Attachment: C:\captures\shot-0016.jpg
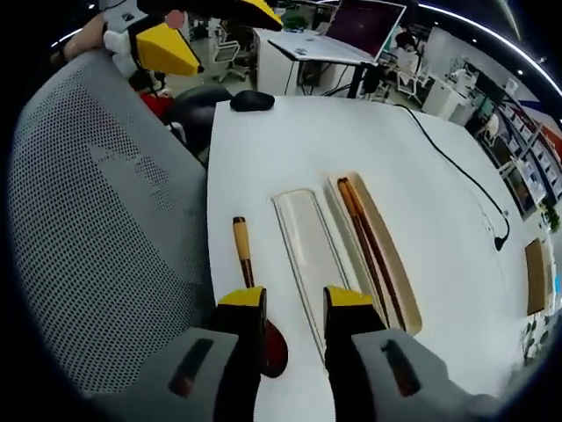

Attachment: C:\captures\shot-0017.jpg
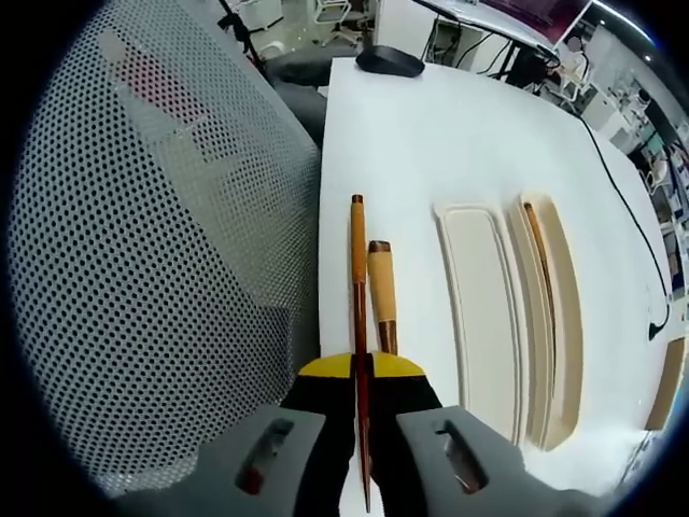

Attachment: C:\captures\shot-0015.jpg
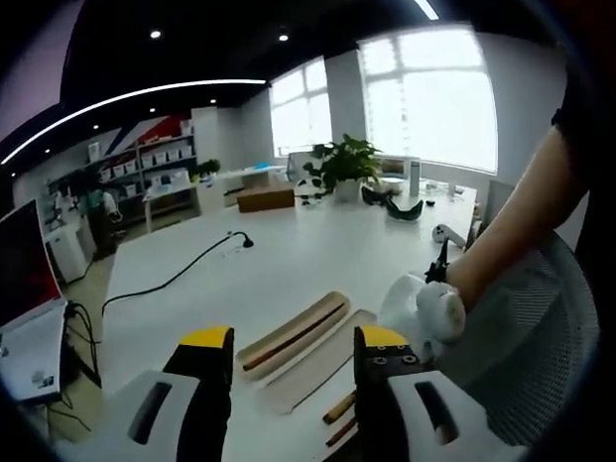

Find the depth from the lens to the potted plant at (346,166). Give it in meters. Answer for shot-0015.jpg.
1.096m
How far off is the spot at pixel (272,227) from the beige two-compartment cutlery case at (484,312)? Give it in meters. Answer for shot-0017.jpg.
0.161m
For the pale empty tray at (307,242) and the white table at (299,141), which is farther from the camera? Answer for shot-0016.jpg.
the white table
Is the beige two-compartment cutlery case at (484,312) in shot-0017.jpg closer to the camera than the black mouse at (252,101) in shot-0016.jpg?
yep
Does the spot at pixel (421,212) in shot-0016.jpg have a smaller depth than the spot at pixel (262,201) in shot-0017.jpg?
nope
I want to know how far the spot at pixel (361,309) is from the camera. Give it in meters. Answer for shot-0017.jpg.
0.125m
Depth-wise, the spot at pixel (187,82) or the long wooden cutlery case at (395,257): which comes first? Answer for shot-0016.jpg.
the long wooden cutlery case at (395,257)
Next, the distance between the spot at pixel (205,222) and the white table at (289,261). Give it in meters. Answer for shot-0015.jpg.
0.624m
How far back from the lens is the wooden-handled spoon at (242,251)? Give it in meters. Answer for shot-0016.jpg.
0.200m
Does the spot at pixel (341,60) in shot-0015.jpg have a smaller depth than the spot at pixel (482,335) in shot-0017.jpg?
nope
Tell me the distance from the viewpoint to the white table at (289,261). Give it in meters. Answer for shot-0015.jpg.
0.597m
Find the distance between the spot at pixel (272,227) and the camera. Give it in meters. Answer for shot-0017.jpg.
0.138m
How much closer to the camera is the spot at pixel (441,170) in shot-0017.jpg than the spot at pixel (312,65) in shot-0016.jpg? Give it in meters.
1.891m
